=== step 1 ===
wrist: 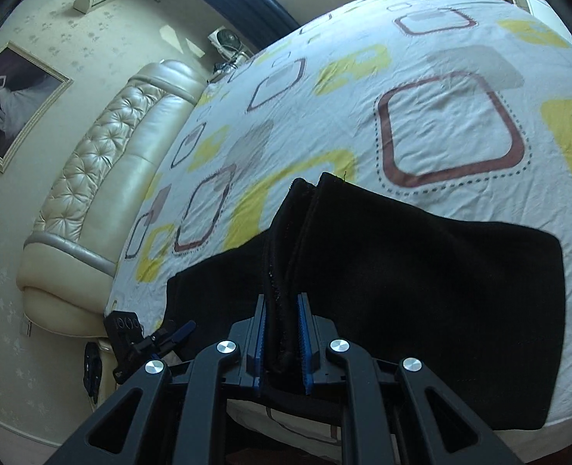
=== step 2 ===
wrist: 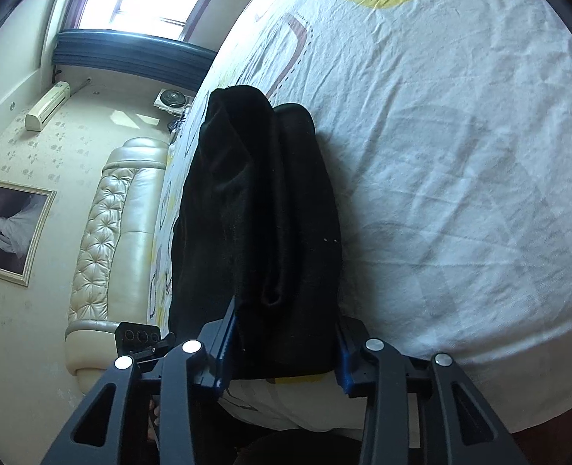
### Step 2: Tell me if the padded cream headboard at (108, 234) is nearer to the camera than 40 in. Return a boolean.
false

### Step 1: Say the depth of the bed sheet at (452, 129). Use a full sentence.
The bed sheet at (452, 129) is at a depth of 8.7 in.

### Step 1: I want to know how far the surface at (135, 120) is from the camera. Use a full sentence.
From the lens, the surface at (135, 120) is about 43.4 in away.

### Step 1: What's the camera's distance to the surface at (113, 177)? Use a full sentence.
The range from the camera to the surface at (113, 177) is 38.0 in.

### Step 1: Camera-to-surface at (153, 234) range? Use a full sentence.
The distance from the camera to the surface at (153, 234) is 29.5 in.

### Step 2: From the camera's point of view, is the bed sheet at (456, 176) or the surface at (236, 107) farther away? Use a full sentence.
Looking at the surface at (236, 107) and the bed sheet at (456, 176), the one further back is the surface at (236, 107).

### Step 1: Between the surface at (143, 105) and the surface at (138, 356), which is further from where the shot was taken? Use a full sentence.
Comparing the surface at (138, 356) with the surface at (143, 105), the object at greater depth is the surface at (143, 105).

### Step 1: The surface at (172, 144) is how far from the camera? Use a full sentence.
The surface at (172, 144) appears at a camera distance of 48.5 in.

